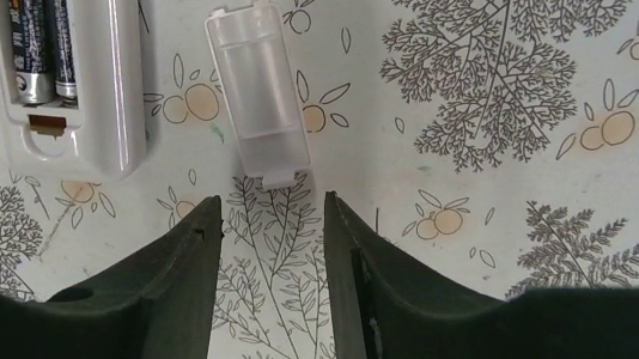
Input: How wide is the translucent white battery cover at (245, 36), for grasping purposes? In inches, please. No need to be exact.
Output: 1 inch
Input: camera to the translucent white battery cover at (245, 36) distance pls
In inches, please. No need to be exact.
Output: 6 inches
